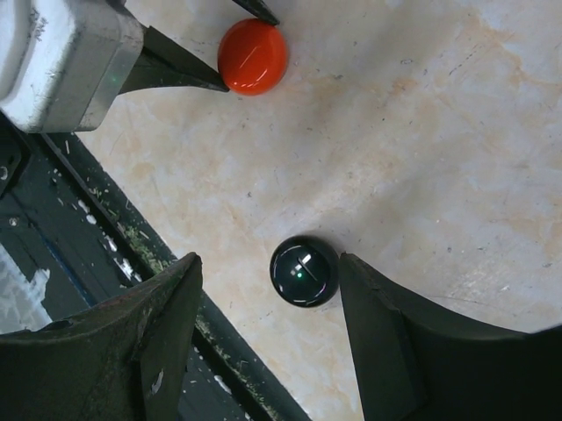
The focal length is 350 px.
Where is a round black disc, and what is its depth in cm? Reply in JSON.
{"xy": [303, 267], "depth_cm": 22.2}
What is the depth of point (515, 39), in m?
0.19
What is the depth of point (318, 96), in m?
0.23
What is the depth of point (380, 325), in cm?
9.2
